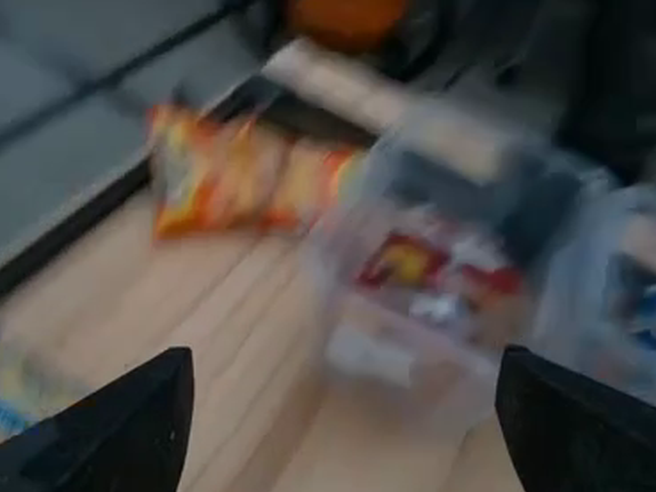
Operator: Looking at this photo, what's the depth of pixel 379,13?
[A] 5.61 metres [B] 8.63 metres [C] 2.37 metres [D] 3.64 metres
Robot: C
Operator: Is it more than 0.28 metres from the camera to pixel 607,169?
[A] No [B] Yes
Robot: B
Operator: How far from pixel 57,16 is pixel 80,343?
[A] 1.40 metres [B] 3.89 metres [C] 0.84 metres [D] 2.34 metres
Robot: D
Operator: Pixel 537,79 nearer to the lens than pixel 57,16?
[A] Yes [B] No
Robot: B
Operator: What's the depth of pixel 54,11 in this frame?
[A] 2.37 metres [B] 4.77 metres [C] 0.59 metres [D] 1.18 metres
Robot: A
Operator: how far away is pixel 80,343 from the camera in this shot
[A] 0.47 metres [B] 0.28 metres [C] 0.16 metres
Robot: A
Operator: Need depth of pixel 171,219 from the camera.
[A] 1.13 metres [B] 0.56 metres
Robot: B
